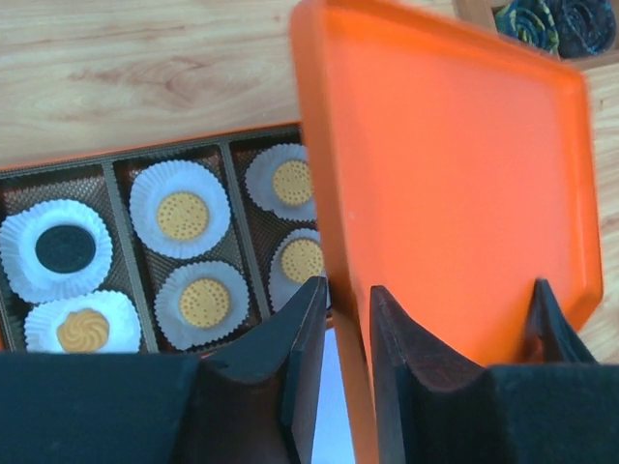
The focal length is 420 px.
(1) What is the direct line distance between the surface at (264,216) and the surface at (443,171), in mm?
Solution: 258 millimeters
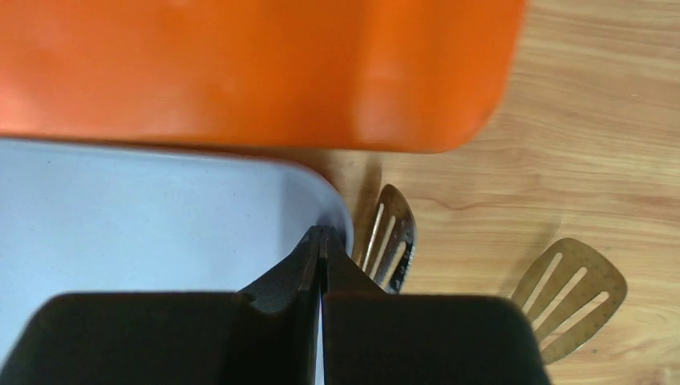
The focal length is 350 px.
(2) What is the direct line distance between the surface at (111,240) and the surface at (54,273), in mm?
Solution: 29 millimeters
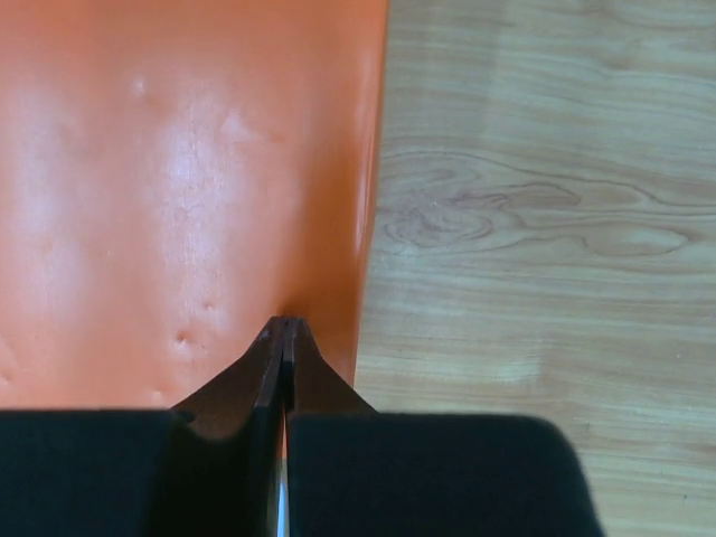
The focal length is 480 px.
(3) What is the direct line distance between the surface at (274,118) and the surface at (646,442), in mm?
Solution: 238 millimeters
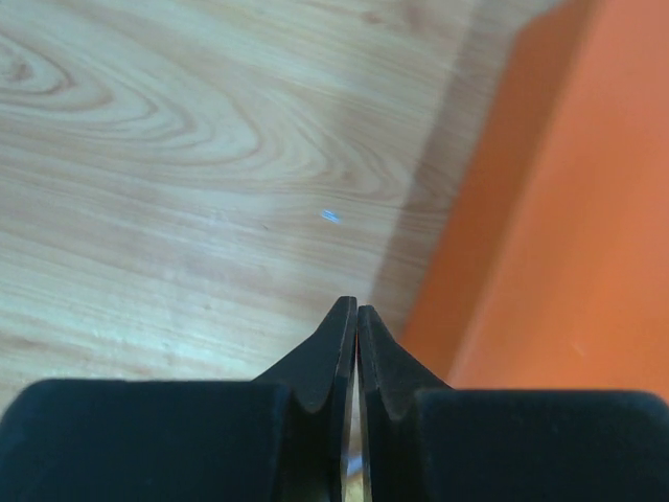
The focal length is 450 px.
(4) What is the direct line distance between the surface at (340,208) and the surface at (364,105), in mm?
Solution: 51 millimeters
